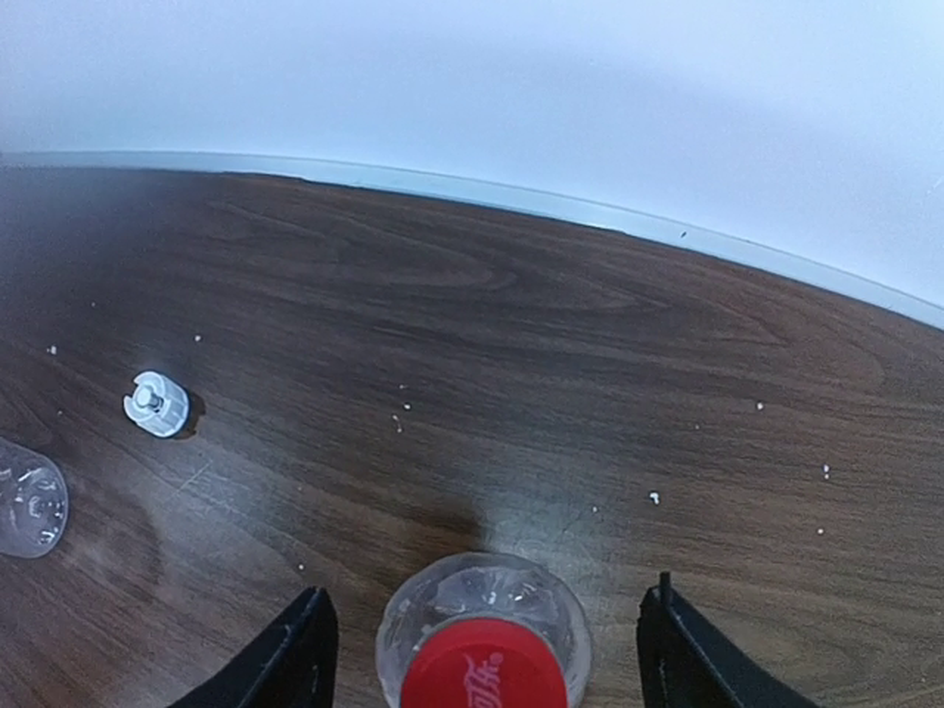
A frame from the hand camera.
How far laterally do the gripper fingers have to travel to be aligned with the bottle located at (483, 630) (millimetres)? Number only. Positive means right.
-1
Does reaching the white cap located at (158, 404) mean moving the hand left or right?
left
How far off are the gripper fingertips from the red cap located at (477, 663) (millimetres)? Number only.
20
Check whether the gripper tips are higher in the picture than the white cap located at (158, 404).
no
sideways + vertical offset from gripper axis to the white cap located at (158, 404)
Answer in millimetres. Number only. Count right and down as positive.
[-182, 37]
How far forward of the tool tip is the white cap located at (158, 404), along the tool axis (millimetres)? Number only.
145
